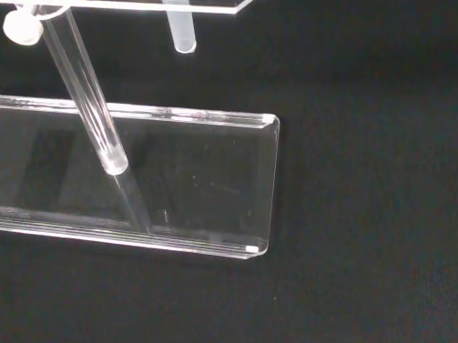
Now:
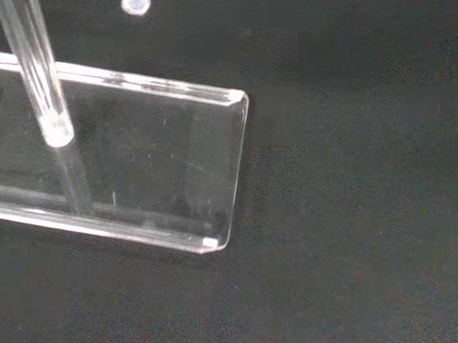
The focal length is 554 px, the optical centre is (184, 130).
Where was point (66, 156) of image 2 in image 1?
[123, 182]
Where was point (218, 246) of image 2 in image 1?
[259, 251]
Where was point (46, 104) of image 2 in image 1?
[103, 139]
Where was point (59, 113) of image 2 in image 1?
[114, 146]
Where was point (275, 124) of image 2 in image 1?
[305, 141]
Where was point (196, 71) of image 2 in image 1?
[231, 100]
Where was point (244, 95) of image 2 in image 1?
[275, 118]
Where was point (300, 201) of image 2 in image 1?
[331, 209]
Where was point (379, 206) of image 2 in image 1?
[406, 209]
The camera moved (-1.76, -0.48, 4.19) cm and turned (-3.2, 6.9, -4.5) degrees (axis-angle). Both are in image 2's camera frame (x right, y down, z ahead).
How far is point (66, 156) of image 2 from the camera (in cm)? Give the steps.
Same point in image 1: (123, 182)
Lens distortion: small
With the camera's turn undone = (123, 182) rotated by (3.2, -6.9, 4.5) degrees = (52, 144)
Parallax in x = 52 - 66 = -14 px
Pixels from centre = 52 - 184 = -132 px
Depth = (focal length * move right - pixels from centre * move ahead) / parallax = (554 * (-1.76) - (-132) * 4.19) / (-14) = (-975.04 - (-553.08)) / (-14) = -421.96 / (-14) = 30.1 cm
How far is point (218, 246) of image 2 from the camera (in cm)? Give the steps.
Same point in image 1: (259, 251)
Lens distortion: small
With the camera's turn undone = (259, 251) rotated by (3.2, -6.9, 4.5) degrees = (183, 221)
Parallax in x = 183 - 218 = -35 px
Pixels from centre = 183 - 184 = -1 px
Depth = (focal length * move right - pixels from centre * move ahead) / parallax = (554 * (-1.76) - (-1) * 4.19) / (-35) = (-975.04 - (-4.19)) / (-35) = -970.85 / (-35) = 27.7 cm
